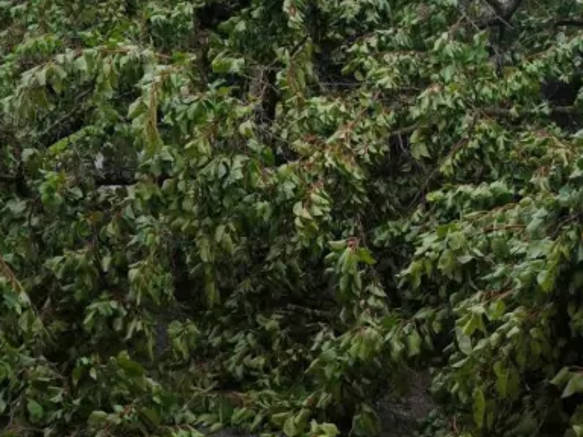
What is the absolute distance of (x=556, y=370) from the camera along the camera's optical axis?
390 cm

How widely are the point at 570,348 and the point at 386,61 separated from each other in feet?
7.98

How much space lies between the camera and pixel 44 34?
547cm

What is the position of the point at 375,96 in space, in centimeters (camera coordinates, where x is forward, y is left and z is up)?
(563, -48, 70)

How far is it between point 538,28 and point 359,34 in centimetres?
208

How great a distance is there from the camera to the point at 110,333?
14.9 feet

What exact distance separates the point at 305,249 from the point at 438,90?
116 centimetres

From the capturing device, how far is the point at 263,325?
522 centimetres

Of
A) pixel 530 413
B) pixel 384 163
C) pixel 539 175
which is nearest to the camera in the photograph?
pixel 530 413

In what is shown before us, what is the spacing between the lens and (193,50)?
6.10 meters

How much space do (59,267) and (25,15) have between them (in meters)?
2.07

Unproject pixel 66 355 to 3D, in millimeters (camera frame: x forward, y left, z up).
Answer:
(4718, 1039, -632)

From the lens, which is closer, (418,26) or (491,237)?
(491,237)

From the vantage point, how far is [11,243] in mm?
4414

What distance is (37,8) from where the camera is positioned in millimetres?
5899

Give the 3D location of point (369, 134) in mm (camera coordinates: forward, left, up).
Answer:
(5259, -416, 447)

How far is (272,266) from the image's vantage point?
5.21 metres

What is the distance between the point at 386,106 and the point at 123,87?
5.02 feet

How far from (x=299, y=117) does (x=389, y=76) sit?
2.07 feet

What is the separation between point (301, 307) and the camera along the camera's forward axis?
5.46m

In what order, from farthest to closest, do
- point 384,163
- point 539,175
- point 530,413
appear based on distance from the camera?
point 384,163 → point 539,175 → point 530,413

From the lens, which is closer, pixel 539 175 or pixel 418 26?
pixel 539 175

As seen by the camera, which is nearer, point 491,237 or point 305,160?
point 491,237
